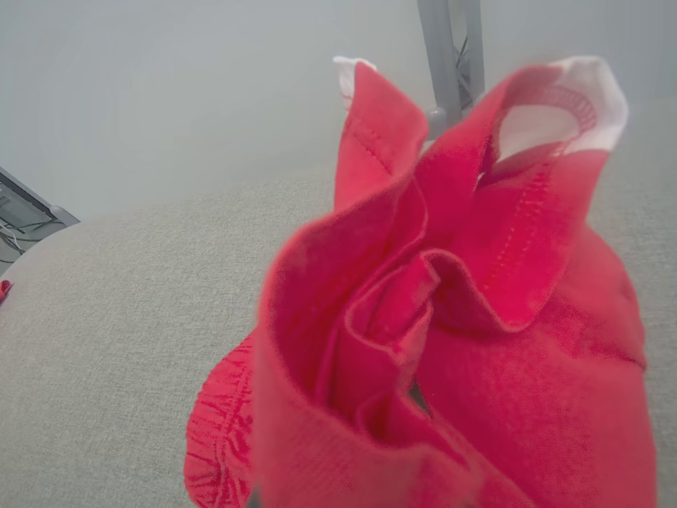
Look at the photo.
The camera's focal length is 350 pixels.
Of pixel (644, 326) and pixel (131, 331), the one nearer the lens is pixel (644, 326).
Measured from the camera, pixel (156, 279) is 28.9 cm away.
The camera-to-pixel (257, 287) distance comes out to 23.6 cm.
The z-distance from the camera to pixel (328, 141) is 59.0 cm.
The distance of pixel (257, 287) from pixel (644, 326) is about 20.7 cm.
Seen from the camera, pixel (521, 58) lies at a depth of 43.7 cm.
